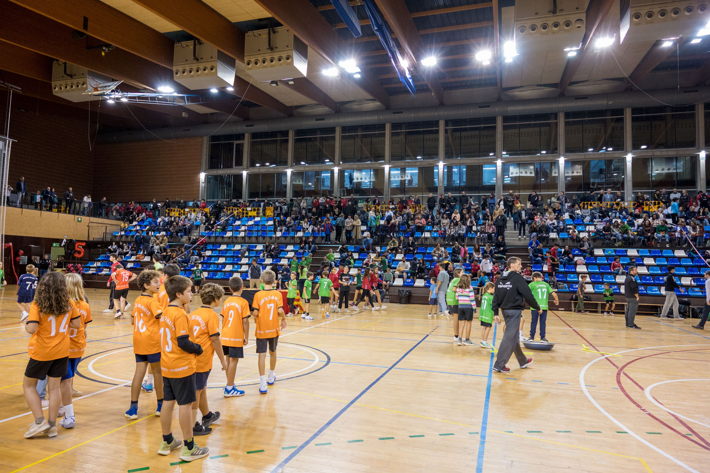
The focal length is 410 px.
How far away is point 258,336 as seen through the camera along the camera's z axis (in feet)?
18.0

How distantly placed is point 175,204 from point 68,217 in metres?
6.81

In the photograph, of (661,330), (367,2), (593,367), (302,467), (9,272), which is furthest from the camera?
(9,272)

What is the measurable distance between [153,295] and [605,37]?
1946cm

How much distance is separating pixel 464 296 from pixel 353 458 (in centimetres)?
552

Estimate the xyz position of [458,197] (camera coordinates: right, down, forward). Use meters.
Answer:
(6.76, -2.54, 26.61)

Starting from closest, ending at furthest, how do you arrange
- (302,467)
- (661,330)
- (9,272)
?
(302,467) < (661,330) < (9,272)

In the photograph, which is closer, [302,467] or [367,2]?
[302,467]

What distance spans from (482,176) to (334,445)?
82.0 ft

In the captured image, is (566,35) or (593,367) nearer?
(593,367)

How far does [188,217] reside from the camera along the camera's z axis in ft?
87.8

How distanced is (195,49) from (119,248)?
14471mm

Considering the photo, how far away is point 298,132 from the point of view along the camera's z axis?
29.8 meters

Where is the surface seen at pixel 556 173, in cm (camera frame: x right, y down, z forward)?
(1266, -396, 2556)

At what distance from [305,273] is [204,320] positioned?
11637 millimetres

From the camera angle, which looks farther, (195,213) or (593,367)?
(195,213)

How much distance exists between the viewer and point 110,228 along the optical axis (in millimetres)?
27859

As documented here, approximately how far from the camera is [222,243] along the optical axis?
2475 centimetres

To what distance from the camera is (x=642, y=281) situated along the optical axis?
16484mm

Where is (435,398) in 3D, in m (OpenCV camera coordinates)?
(1.06, 2.11, 5.30)

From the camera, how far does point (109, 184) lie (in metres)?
32.4

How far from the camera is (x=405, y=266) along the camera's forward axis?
62.8ft

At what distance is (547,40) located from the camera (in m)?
14.1
